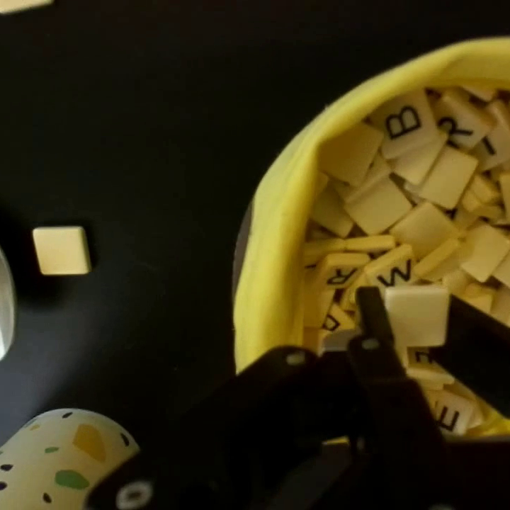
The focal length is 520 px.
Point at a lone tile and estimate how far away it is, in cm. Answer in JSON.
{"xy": [61, 251], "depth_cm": 20.0}
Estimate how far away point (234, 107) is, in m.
0.185
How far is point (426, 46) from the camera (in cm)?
17.9
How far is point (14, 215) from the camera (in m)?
0.198
